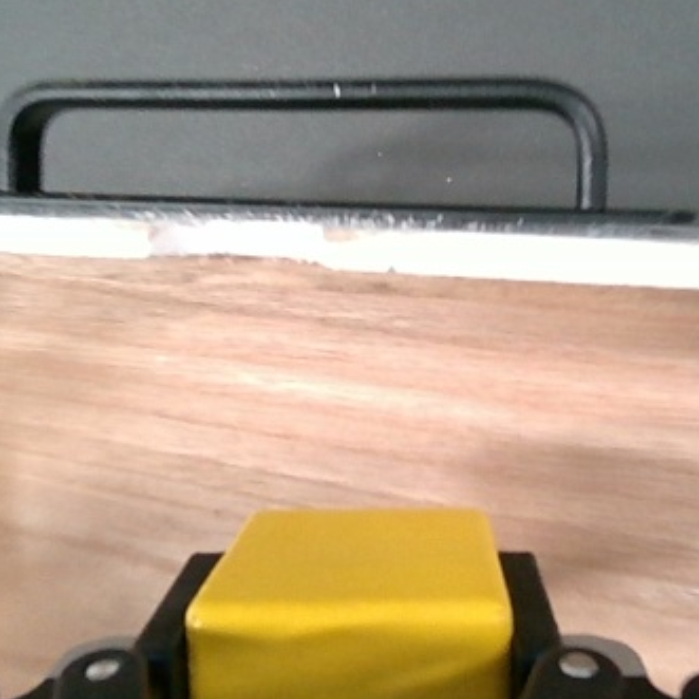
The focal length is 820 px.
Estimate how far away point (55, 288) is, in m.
0.260
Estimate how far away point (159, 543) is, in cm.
26.8
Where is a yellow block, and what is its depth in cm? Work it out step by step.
Pixel: (347, 632)
Edges: (191, 665), (507, 665)
Apparent span = 507 - 191 = 316 px
Real span: about 4.9 cm
Depth = focal length * real span / apparent span = 820 * 4.9 / 316 = 12.7 cm
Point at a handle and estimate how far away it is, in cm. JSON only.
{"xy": [28, 112], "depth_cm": 21.7}
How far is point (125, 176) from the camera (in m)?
0.367
